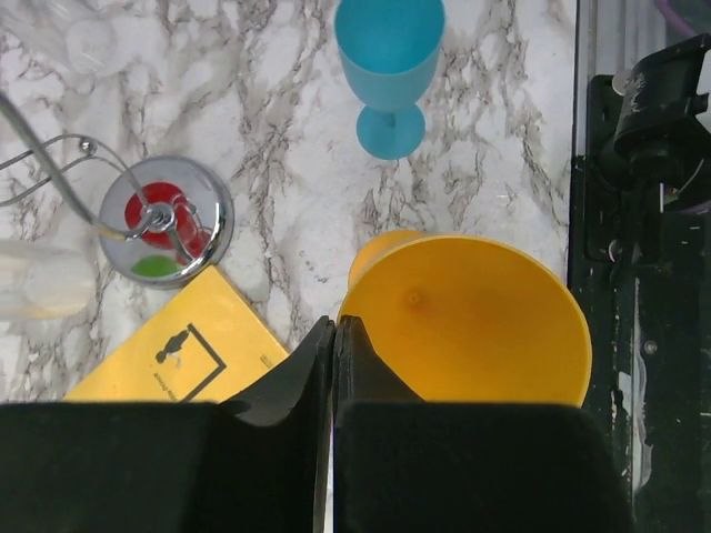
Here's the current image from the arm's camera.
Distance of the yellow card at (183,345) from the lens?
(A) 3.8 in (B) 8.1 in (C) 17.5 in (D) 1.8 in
(C)
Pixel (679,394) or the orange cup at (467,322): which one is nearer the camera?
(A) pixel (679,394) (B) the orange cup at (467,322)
(B)
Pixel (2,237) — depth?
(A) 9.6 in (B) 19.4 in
(B)
